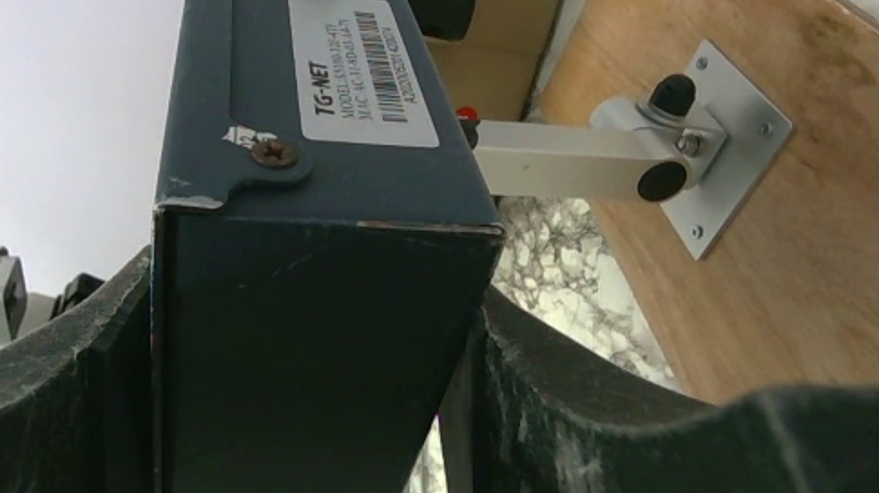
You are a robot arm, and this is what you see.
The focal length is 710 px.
What about the wooden board at (x=801, y=296), within 20 cm of the jaw tips?
no

